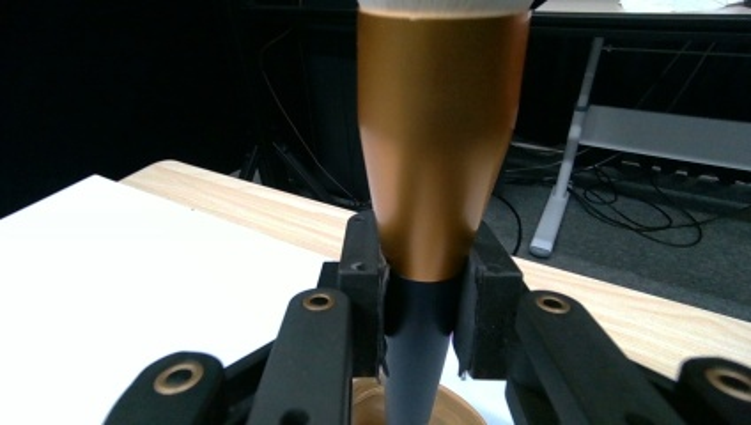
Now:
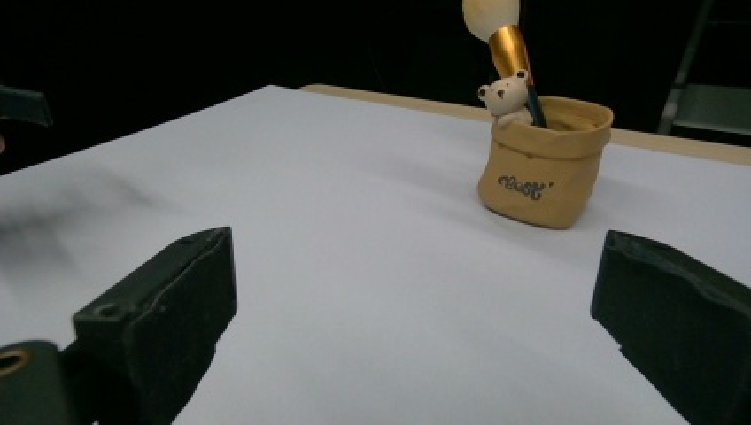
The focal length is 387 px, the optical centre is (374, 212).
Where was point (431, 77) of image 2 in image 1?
[336, 103]
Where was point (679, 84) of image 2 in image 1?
[581, 107]
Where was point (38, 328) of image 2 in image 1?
out of view
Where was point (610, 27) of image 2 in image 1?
hidden
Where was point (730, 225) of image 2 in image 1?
out of view
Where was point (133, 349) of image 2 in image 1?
on the gripper
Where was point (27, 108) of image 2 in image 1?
out of view
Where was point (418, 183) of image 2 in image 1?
out of view
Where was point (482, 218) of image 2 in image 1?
out of view
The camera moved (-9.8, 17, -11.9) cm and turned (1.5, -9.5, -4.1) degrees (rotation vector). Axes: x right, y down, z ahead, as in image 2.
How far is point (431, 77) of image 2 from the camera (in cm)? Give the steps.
Same point in image 1: (336, 103)
Lens distortion: small
Corrected for the turn = (336, 103) rotated by (-1.5, 9.5, 4.1) degrees = (408, 114)
Parallax in y = 114 − 77 = 37 px
Pixels from centre = 114 − 212 = -98 px
Depth = (focal length × move down − pixels from centre × move ahead) ÷ parallax = (387 × 17 − (-98) × (-11.9)) ÷ 37 = (6579 − 1166.2) ÷ 37 = 5412.8 ÷ 37 = 146.3 cm
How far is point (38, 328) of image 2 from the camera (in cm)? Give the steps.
Same point in image 1: out of view, so can't triangulate
Depth by eye ≈ 24.7 cm
